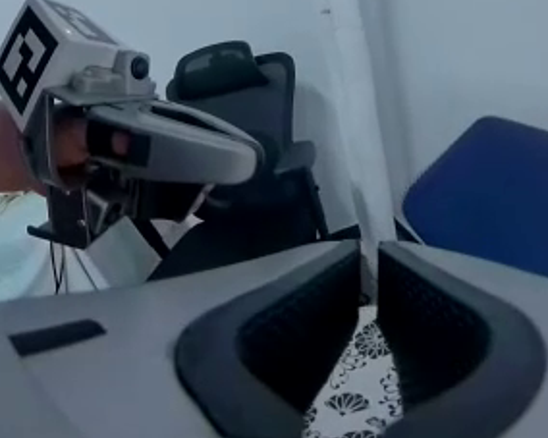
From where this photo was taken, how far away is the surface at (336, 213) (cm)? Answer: 153.7 cm.
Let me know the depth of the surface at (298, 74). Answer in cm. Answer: 117.1 cm.
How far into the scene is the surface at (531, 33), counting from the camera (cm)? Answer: 29.5 cm.
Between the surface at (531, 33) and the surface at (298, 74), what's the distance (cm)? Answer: 100.2 cm.
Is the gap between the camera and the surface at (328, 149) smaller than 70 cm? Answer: No.
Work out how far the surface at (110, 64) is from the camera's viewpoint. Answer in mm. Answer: 202 mm.
